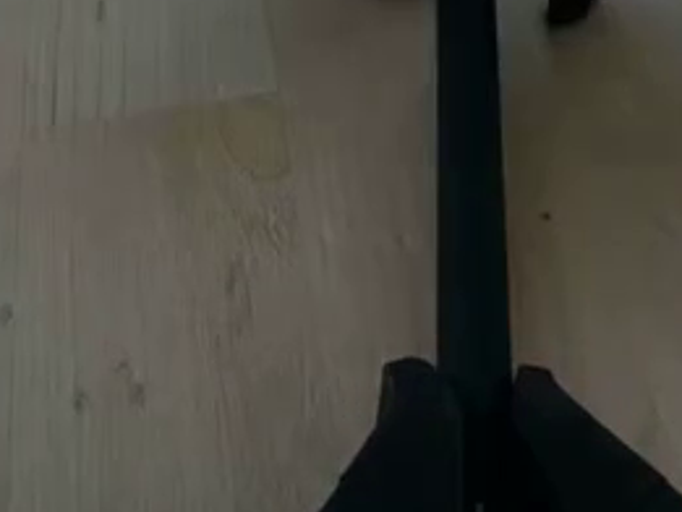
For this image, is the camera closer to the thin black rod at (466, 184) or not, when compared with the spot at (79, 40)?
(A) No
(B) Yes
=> B
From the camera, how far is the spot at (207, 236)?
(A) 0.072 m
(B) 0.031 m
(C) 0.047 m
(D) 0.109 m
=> D
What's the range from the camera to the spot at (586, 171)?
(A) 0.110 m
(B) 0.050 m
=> A
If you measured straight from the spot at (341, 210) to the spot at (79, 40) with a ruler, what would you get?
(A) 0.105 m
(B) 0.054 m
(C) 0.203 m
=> B
